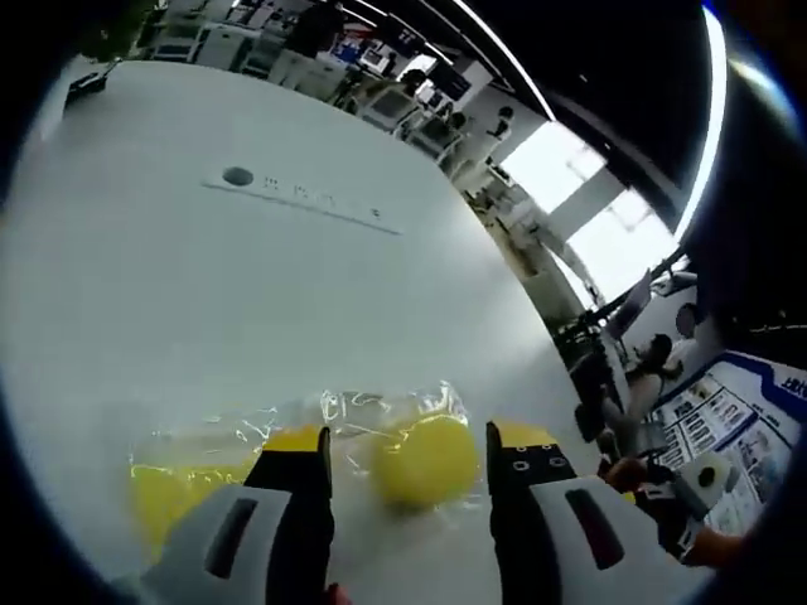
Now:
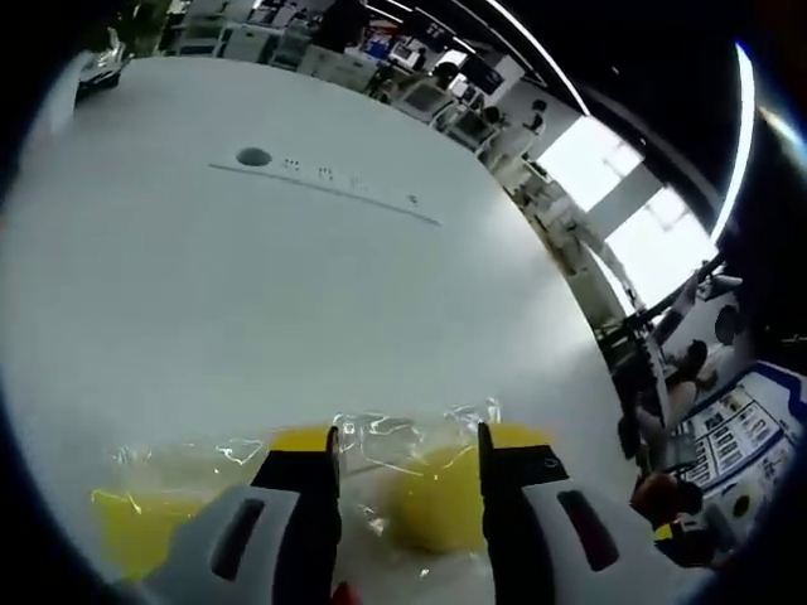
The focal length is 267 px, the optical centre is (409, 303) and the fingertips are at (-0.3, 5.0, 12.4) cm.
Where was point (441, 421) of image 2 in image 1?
[404, 397]
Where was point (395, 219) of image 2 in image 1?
[362, 233]
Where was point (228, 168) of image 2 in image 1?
[215, 186]
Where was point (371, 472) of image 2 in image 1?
[356, 437]
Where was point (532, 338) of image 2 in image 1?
[490, 335]
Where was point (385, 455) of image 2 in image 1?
[362, 421]
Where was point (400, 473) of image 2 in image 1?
[380, 436]
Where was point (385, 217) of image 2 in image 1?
[353, 230]
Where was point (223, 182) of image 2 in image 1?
[210, 198]
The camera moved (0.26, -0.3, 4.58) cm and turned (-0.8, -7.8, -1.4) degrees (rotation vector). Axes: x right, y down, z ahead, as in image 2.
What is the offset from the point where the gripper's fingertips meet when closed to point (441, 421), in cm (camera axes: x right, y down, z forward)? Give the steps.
Match in image 1: (404, 397)
Lens distortion: too large to triangulate
Depth ≈ 18.4 cm
Right of the camera ≈ 2.4 cm
Down from the camera ≈ 8.8 cm
Offset = (right, down, depth) − fingertips = (2.4, 8.8, 18.4) − (-0.3, 5.0, 12.4) = (2.7, 3.8, 6.0) cm
Between the fingers? no
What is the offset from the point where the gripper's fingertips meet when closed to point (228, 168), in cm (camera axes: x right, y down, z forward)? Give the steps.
Match in image 1: (215, 186)
Lens distortion: too large to triangulate
Depth ≈ 19.4 cm
Right of the camera ≈ -17.9 cm
Down from the camera ≈ -13.4 cm
Offset = (right, down, depth) − fingertips = (-17.9, -13.4, 19.4) − (-0.3, 5.0, 12.4) = (-17.6, -18.4, 7.0) cm
Between the fingers? no
